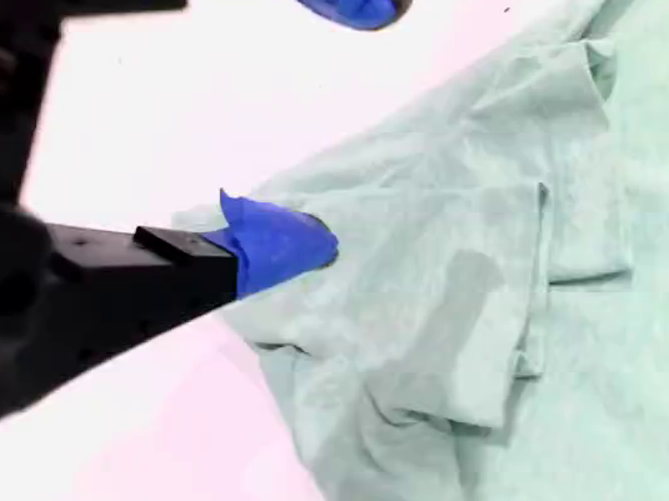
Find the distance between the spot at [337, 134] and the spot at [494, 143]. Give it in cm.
7.0

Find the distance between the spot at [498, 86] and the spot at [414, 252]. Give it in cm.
5.8

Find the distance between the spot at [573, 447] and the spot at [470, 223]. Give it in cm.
6.5

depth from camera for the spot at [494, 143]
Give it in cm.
14.9

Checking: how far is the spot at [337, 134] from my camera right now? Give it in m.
0.198

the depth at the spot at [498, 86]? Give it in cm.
15.1

